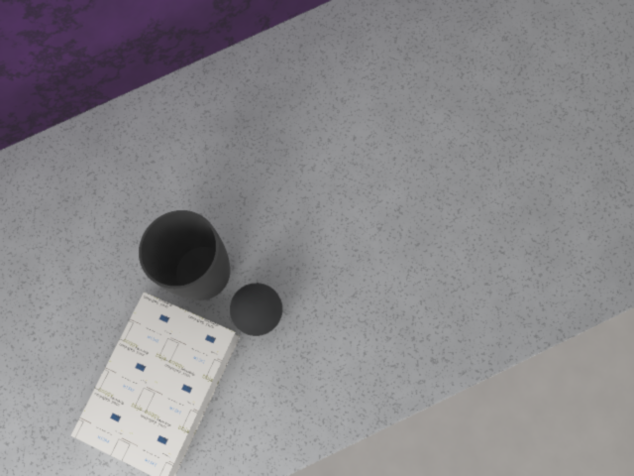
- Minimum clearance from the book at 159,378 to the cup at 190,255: 1.3 cm
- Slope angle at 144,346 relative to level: 0 deg
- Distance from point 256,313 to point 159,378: 14.4 cm
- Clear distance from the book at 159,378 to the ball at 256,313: 0.5 cm
